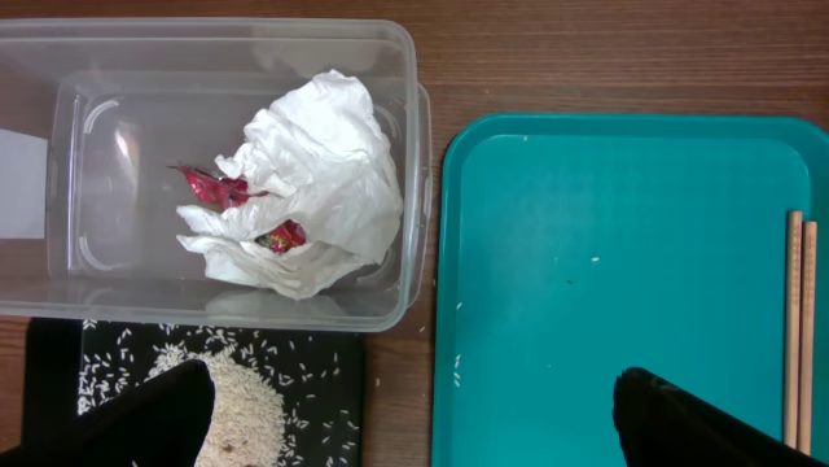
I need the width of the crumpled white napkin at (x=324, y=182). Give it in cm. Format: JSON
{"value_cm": 16}
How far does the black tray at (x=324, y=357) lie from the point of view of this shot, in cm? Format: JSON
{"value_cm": 35}
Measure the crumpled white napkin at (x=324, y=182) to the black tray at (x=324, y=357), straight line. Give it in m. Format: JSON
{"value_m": 0.14}
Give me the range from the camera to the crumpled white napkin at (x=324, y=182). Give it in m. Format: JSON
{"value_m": 0.32}
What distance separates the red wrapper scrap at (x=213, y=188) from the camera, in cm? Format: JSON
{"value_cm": 32}
